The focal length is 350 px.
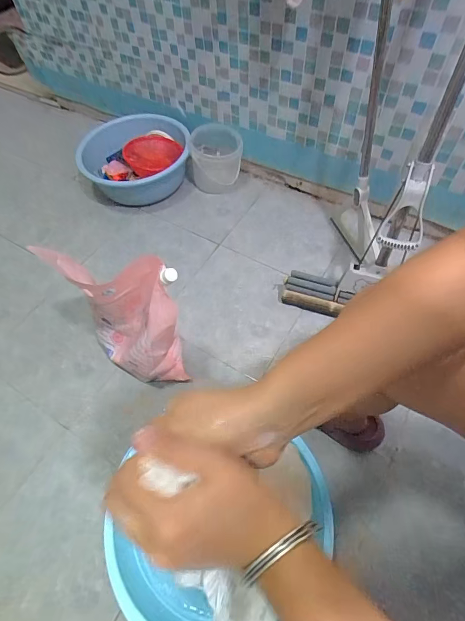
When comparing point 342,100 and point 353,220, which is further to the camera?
point 353,220

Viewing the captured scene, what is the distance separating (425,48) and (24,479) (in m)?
1.19

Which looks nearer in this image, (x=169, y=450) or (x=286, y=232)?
(x=169, y=450)

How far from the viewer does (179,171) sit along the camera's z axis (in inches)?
42.35

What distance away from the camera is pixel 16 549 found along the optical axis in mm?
636

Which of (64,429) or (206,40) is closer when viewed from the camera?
(64,429)

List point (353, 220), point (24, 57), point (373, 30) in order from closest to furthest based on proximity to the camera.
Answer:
point (373, 30) < point (353, 220) < point (24, 57)

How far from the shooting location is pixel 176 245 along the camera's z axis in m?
1.06

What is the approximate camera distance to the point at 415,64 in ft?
2.42

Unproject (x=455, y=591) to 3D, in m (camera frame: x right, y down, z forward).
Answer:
(0.371, 0.467, 0.586)

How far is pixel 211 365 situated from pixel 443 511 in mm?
531

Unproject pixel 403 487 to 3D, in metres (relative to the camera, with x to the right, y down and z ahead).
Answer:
(0.331, 0.341, 0.679)

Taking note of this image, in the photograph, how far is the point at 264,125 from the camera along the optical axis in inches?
40.57

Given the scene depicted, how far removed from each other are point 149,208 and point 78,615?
100.6cm

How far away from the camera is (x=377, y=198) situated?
979 millimetres

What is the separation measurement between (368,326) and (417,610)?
1.981 ft

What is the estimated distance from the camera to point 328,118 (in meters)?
0.91

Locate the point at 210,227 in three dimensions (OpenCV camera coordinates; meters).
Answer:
(-0.067, -0.255, 1.082)

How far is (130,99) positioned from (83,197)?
40.3cm

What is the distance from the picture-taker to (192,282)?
96.1 cm

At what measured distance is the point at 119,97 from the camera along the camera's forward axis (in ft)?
4.26

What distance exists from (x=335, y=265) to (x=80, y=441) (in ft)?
2.50

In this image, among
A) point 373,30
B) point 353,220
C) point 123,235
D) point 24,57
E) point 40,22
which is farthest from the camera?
point 24,57
